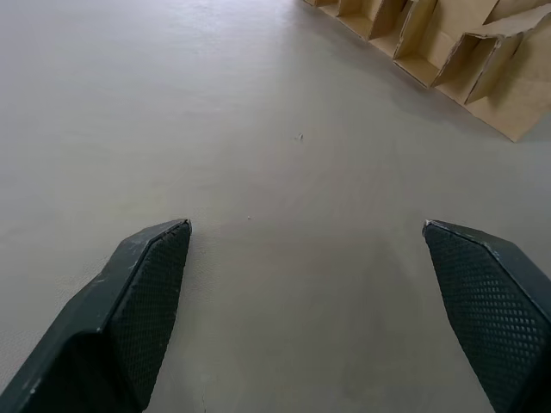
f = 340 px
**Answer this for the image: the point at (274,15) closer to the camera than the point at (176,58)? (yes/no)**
No.

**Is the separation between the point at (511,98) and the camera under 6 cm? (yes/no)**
No.

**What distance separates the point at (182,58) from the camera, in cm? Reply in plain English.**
Looks like 15.4 cm.

